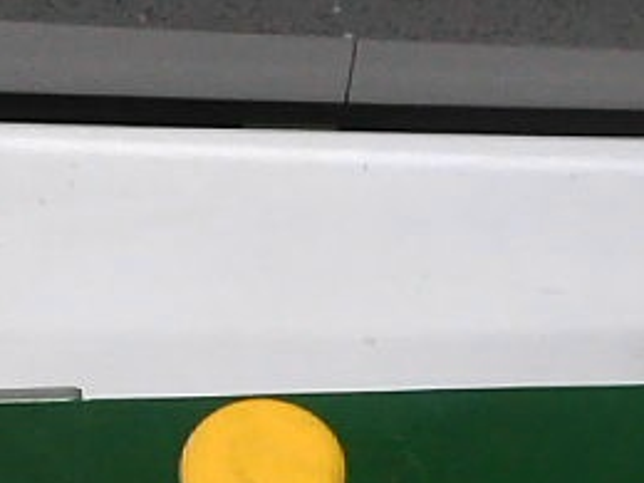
How far is the spot at (283, 134) from where the picture was taken (millimeters)? Number only. 551
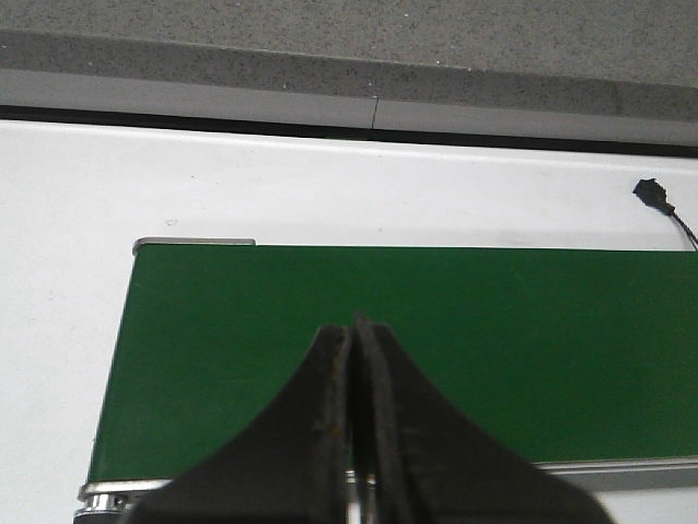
How far is the spot at (84, 282) from where the picture was taken (millimeters)? Number only. 412
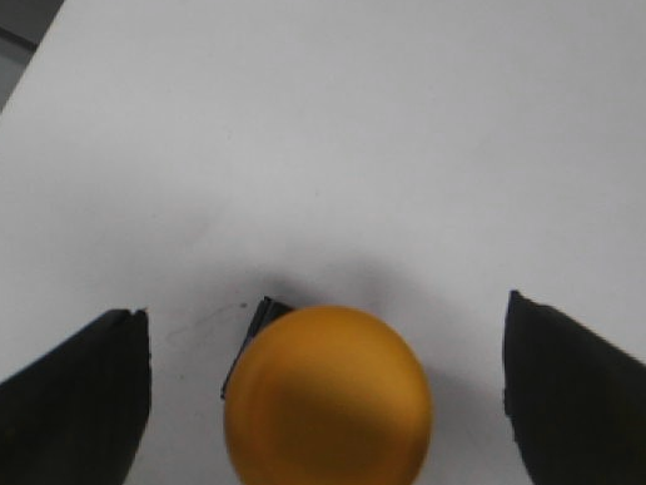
How far is the spot at (153, 349) from where the picture was taken (millimeters)? Number only. 185
